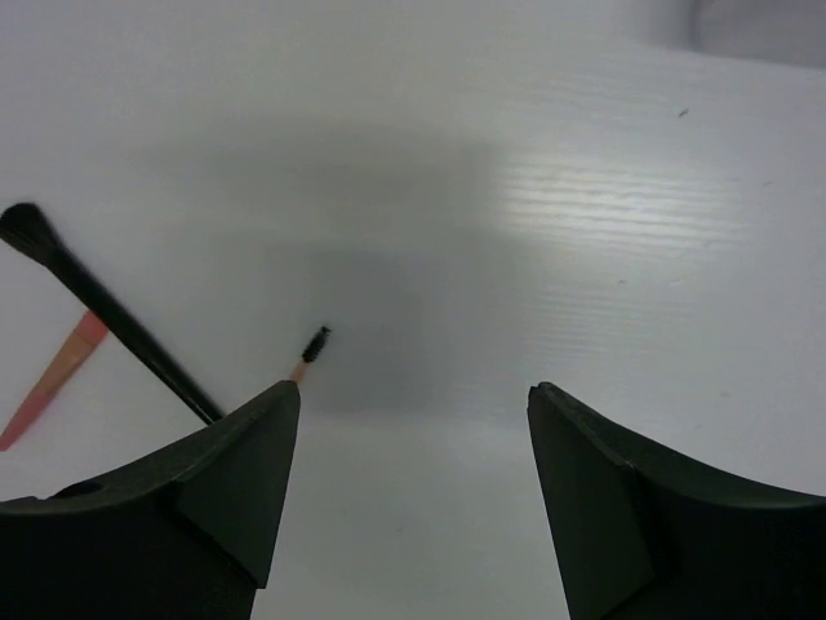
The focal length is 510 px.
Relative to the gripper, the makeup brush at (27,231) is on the left.
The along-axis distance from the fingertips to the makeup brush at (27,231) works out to 12 centimeters.
